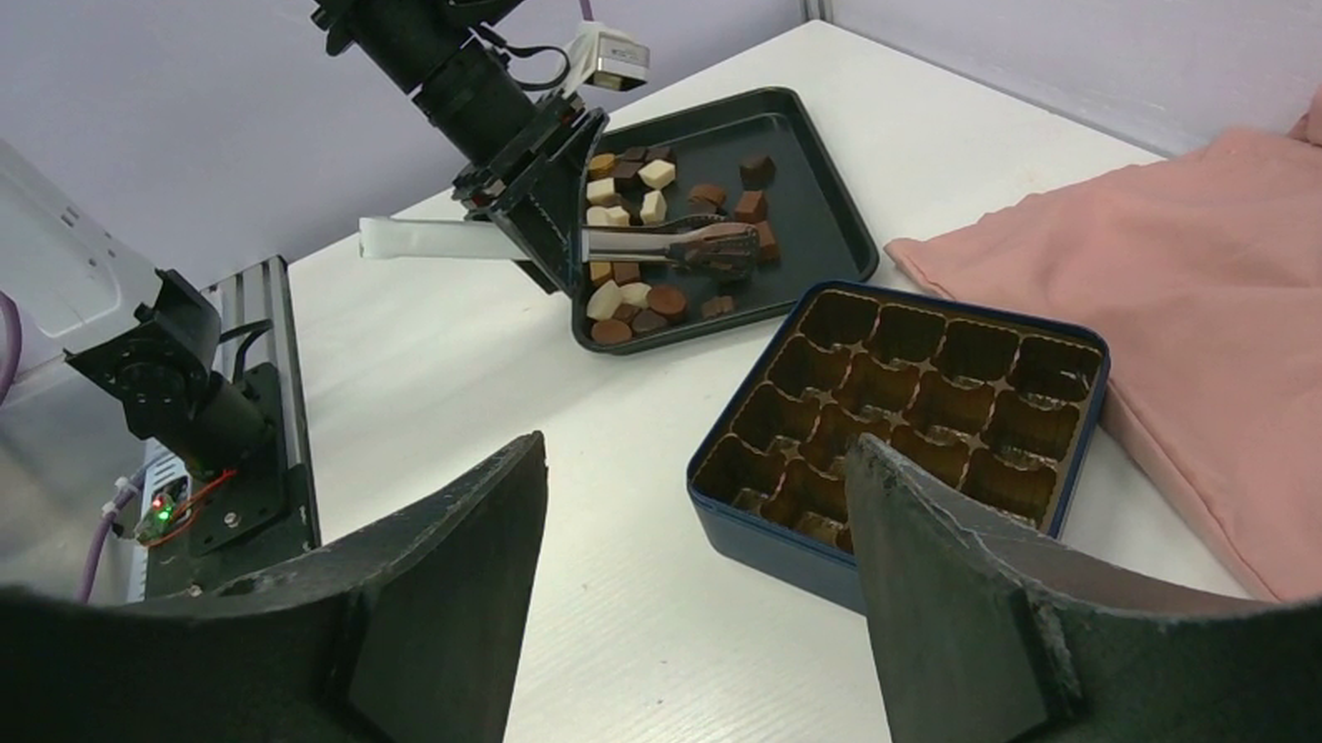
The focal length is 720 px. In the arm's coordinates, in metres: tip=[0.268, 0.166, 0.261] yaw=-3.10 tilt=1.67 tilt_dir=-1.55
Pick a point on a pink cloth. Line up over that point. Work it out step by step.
Pink cloth: pixel (1221, 255)
Where the gripper would land: below the picture
Gap right in the picture ≈ 0.280 m
Gap up in the picture ≈ 0.257 m
Picture right, in the arm's axes = (cos(yaw), sin(yaw)) = (cos(-3.10), sin(-3.10)) = (-0.999, -0.042)
Picture up, in the arm's axes = (-sin(yaw), cos(yaw)) = (0.042, -0.999)
Move = gap right × picture right + gap up × picture up = 0.280 × (-0.999, -0.042) + 0.257 × (0.042, -0.999) = (-0.269, -0.269) m
Goal = tip + move = (0.268, 0.166) + (-0.269, -0.269) = (-0.001, -0.103) m
Distance to move = √((-0.269)² + (-0.269)²) = 0.380 m
Lined up before moving (within 0.02 m)? 0.380 ≥ 0.02, so no
